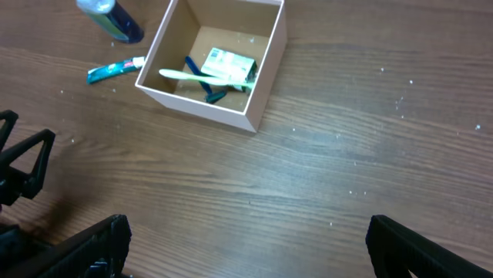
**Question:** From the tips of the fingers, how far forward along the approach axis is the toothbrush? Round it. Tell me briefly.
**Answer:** Close to 36 cm.

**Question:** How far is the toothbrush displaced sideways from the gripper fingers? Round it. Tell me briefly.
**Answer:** About 13 cm to the left.

